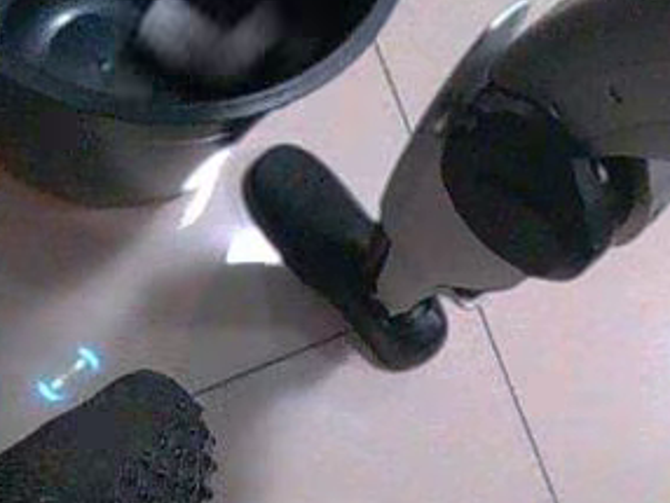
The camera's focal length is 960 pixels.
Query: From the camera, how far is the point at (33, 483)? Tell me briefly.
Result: Looks like 7.7 cm.
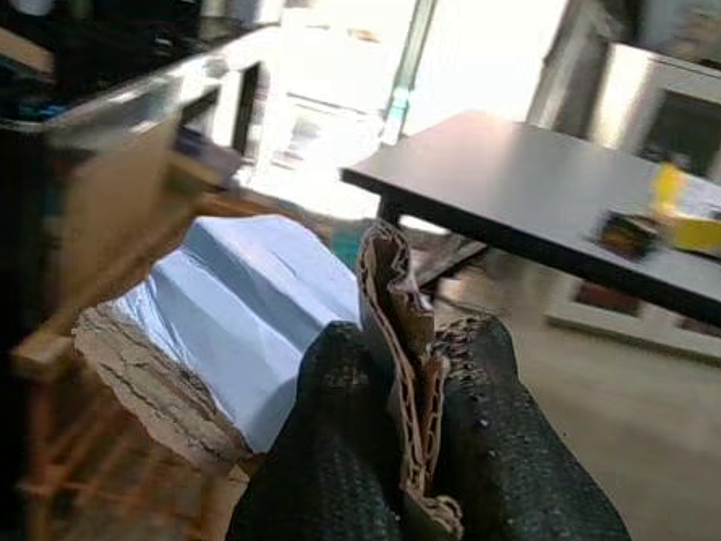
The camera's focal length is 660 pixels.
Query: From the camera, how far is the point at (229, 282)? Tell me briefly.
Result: Looks like 12.9 cm.
